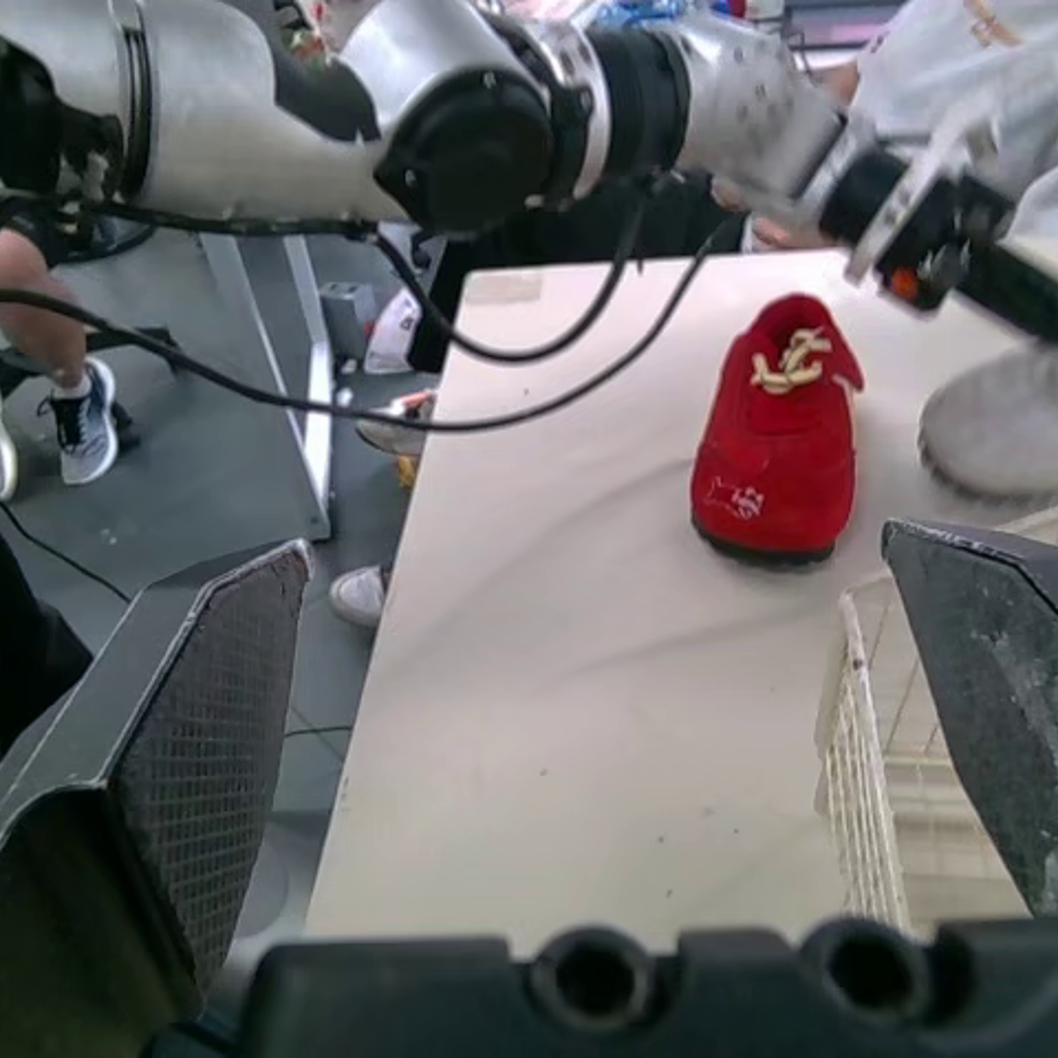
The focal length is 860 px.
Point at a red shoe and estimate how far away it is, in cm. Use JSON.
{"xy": [772, 474], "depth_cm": 38.1}
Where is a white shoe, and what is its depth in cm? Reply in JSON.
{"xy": [1041, 424], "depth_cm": 37.1}
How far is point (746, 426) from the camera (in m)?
0.40
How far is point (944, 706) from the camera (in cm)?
9.0
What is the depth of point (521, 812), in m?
0.31
